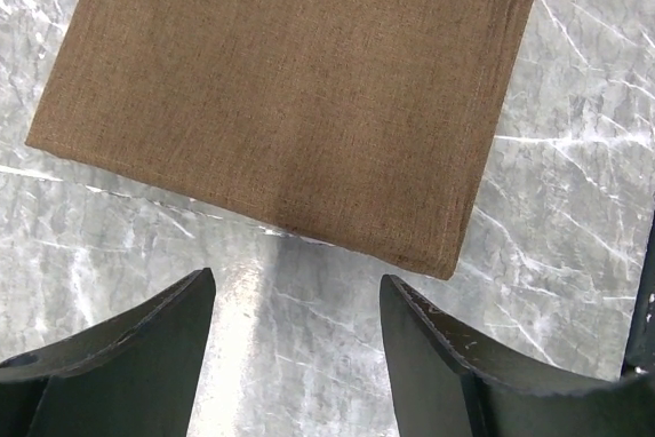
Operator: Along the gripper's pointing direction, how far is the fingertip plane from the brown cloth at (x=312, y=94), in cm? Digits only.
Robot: 13.5
